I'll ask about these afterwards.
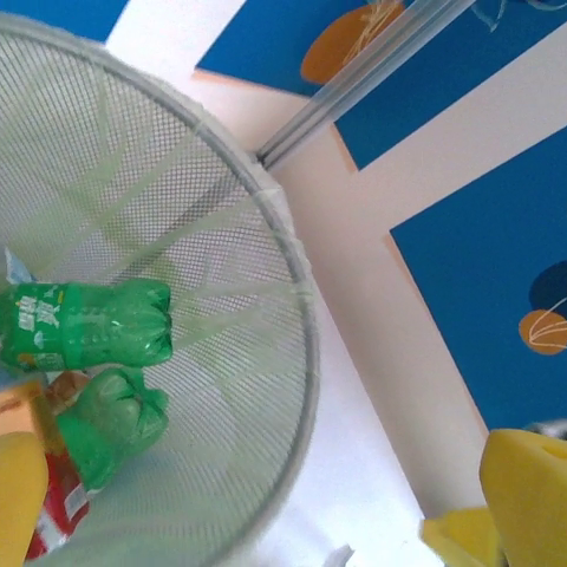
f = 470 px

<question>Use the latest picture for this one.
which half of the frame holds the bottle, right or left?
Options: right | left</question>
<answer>left</answer>
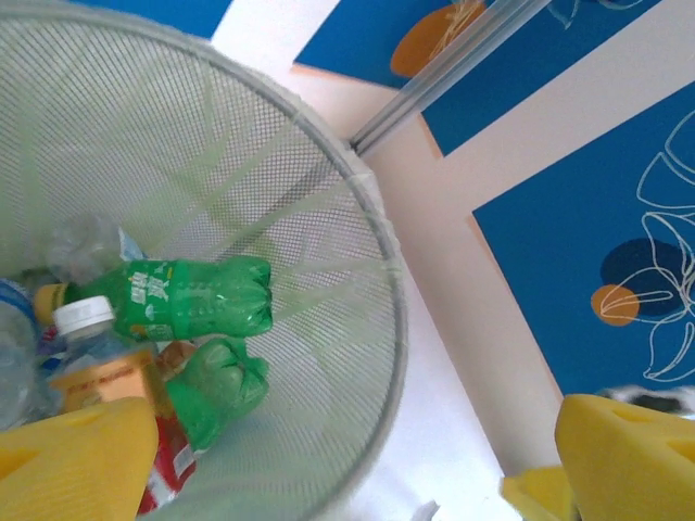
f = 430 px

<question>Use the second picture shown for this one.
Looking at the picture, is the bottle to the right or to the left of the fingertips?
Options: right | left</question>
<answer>left</answer>
